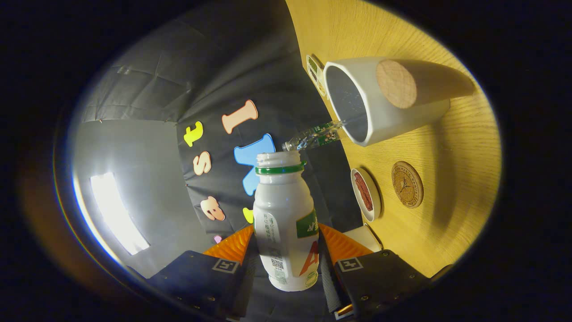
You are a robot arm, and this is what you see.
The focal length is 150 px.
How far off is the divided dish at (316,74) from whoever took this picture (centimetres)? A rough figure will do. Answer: From the lens, the divided dish at (316,74) is about 41 cm away.
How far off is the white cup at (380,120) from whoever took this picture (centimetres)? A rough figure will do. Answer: From the lens, the white cup at (380,120) is about 8 cm away.
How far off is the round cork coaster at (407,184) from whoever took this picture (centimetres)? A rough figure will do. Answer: From the lens, the round cork coaster at (407,184) is about 17 cm away.
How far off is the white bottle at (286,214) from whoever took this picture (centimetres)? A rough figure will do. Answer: From the lens, the white bottle at (286,214) is about 9 cm away.
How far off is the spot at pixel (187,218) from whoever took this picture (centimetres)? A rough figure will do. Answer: From the lens, the spot at pixel (187,218) is about 113 cm away.
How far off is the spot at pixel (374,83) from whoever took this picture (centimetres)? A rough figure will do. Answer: From the lens, the spot at pixel (374,83) is about 6 cm away.
